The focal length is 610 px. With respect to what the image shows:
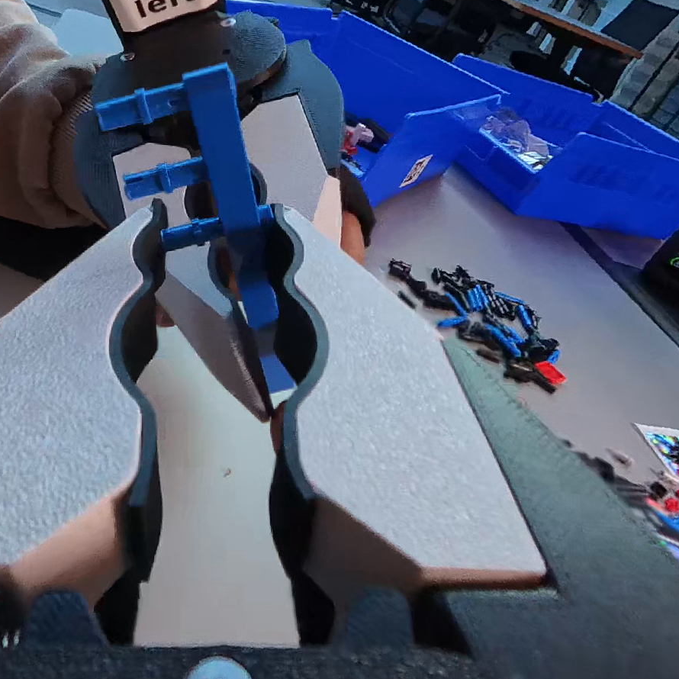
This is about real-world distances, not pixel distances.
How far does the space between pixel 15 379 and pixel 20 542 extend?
0.026 meters

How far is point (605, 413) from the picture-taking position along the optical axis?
443 mm

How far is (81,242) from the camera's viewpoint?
310 mm

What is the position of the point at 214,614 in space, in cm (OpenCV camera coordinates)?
(-4.5, 9.2, 21.8)

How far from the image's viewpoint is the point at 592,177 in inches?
26.83

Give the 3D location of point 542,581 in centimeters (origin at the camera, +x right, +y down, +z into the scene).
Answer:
(1.9, 2.4, 7.1)

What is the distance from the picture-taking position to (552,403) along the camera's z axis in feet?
1.395

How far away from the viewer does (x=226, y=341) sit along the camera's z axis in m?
0.148

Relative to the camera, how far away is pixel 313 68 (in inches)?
7.87

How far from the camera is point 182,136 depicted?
0.196m

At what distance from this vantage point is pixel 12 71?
0.279 meters

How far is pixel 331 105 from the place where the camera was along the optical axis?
189 mm

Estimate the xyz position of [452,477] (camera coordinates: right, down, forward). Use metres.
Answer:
(0.012, 0.016, 0.079)
